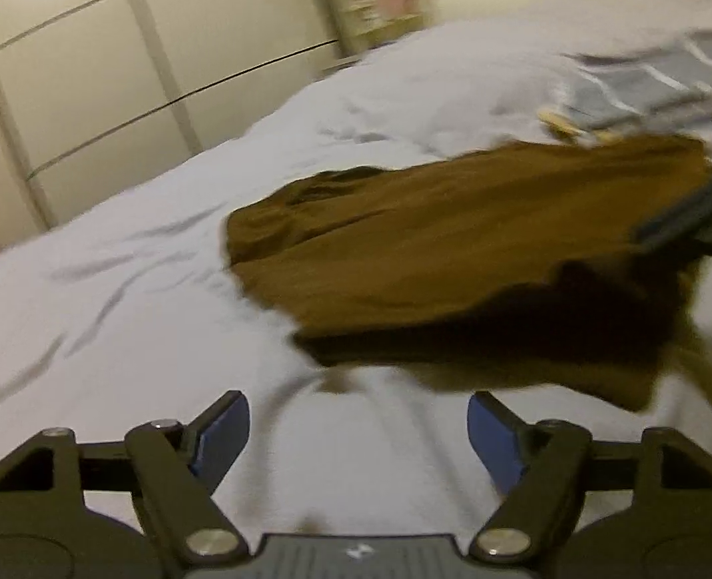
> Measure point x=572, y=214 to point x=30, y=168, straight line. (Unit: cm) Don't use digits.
two hundred seventy-nine centimetres
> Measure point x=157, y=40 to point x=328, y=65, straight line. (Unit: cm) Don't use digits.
one hundred twelve centimetres
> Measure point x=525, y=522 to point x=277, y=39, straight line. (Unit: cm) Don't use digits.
three hundred fifteen centimetres
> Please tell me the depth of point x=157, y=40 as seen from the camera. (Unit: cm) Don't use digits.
two hundred forty centimetres
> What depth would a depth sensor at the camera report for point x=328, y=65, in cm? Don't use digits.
two hundred ninety-nine centimetres
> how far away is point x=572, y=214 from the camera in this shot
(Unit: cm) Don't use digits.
twenty-six centimetres
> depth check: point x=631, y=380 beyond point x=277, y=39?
no
